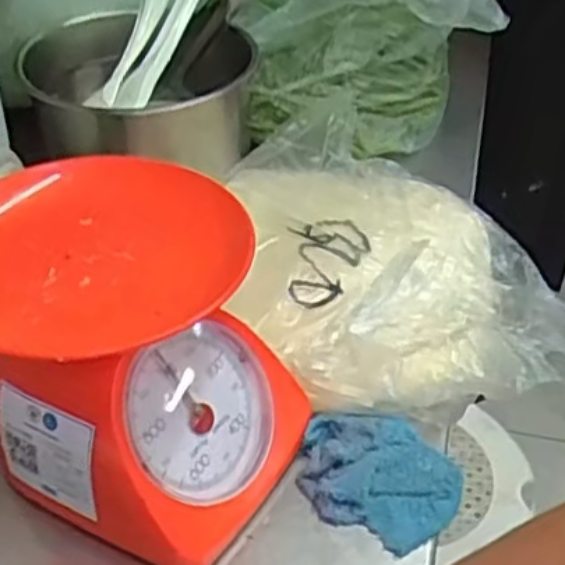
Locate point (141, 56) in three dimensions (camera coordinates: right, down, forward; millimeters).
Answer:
(-125, -201, 787)

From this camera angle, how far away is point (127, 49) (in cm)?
79.2

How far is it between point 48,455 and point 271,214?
28.1 centimetres

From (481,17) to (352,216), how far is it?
271 mm

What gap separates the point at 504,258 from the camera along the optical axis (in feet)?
2.282

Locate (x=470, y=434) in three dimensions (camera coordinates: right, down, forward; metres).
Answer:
(0.231, 0.186, 1.031)

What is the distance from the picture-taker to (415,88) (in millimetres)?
849

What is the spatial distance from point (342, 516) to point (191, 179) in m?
0.219

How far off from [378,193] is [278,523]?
301 mm

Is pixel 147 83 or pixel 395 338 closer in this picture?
pixel 395 338

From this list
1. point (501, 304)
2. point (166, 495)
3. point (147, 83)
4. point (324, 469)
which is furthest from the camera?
point (147, 83)

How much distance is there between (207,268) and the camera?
1.522 feet

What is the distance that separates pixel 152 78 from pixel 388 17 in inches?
9.03

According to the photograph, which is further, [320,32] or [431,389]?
[320,32]

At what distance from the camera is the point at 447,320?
1.923 feet

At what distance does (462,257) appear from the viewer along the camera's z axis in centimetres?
67.4

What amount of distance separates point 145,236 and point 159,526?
0.159m

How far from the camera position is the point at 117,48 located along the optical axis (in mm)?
802

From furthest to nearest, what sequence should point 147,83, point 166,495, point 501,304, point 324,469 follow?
point 147,83 > point 501,304 > point 324,469 > point 166,495

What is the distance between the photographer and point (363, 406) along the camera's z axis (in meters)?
0.542

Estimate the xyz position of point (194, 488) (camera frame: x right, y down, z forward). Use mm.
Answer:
(-50, 118, 488)

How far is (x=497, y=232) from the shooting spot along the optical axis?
70.2 centimetres

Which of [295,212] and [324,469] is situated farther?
[295,212]
